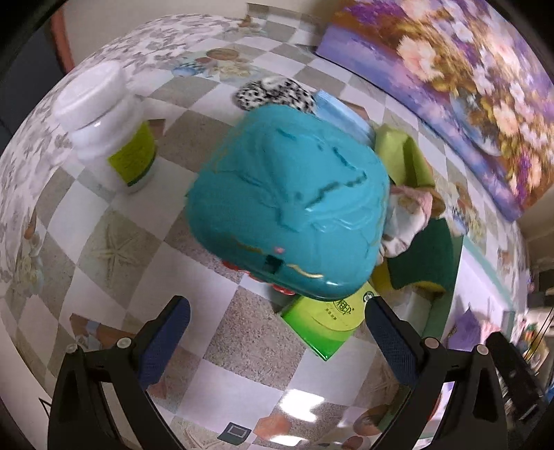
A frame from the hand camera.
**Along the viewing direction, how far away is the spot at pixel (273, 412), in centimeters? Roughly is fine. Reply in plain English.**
About 13 cm from the camera.

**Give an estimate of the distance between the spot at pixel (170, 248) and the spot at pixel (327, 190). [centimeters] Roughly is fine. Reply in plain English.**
I get 12 cm.

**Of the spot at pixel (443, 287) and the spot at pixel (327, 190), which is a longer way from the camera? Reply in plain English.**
The spot at pixel (443, 287) is more distant.

